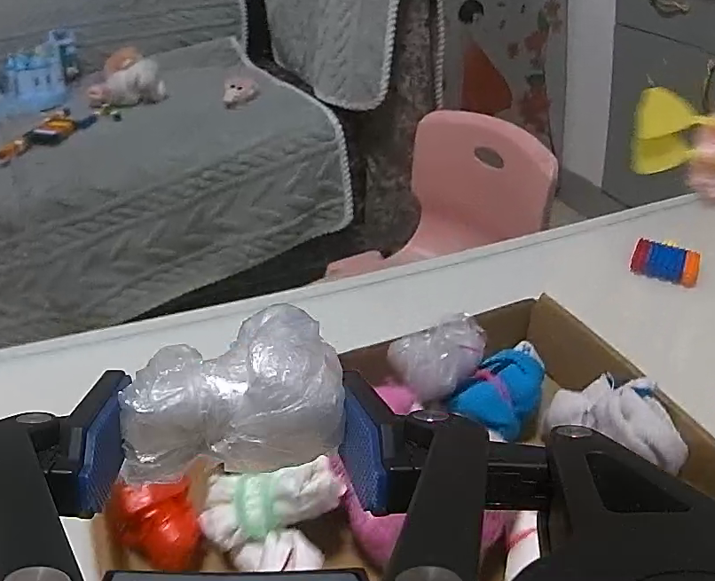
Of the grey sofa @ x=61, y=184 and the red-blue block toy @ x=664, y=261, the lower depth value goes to the red-blue block toy.
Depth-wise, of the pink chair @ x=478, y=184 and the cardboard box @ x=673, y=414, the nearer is the cardboard box.
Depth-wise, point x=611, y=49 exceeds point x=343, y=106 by 0.257 m.
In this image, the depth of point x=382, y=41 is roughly 1.091 m.
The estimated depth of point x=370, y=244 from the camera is 1.313 m.
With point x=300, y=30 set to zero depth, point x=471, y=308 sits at -0.712 m.
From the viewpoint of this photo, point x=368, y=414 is 0.127 m away.
